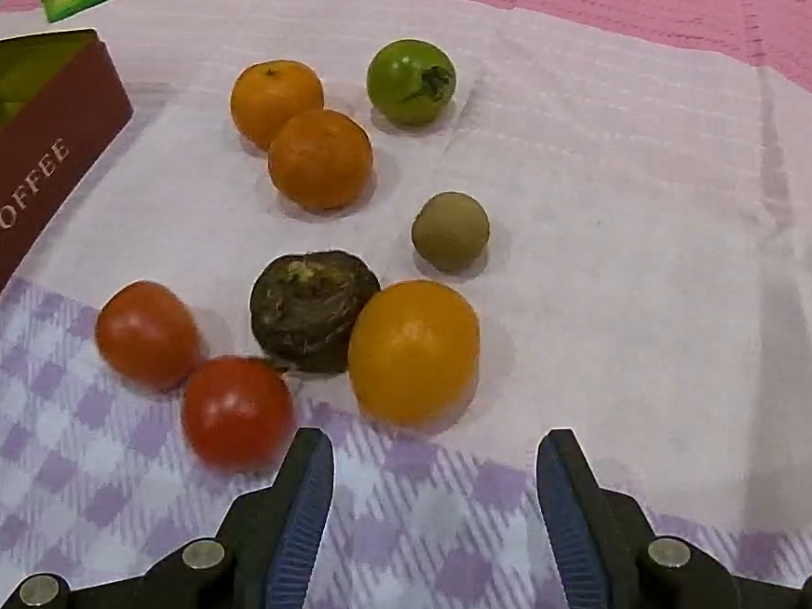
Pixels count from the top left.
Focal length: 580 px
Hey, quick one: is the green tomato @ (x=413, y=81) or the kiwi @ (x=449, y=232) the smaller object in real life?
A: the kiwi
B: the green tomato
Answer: A
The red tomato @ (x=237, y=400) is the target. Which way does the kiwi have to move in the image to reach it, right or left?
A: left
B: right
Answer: A
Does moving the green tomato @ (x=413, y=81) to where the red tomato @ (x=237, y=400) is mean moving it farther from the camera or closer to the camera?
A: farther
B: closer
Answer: B
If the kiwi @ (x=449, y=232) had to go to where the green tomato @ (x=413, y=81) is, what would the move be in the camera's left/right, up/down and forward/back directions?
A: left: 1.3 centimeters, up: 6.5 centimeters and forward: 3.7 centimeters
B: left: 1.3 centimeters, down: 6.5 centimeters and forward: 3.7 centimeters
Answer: A
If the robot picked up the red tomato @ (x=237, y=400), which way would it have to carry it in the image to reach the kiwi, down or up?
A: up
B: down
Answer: A
